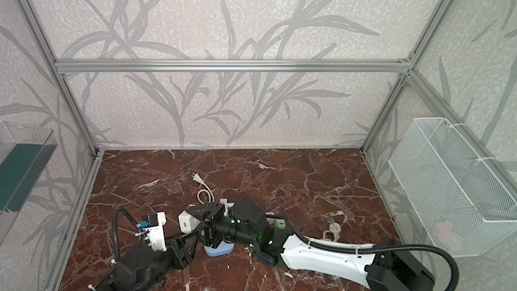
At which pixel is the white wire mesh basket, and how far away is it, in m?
(473, 218), 0.615 m
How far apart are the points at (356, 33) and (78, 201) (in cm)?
115.8
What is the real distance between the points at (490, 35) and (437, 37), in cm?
17.6
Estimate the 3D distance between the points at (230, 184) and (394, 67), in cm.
70.0
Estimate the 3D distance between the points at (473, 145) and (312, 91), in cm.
51.2
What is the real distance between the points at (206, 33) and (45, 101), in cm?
57.9
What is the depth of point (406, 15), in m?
0.869
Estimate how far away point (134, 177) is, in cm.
114.9
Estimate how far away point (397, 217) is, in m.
1.073
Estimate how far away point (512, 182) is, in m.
0.649
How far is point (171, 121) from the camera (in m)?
1.176
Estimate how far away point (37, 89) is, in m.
0.910
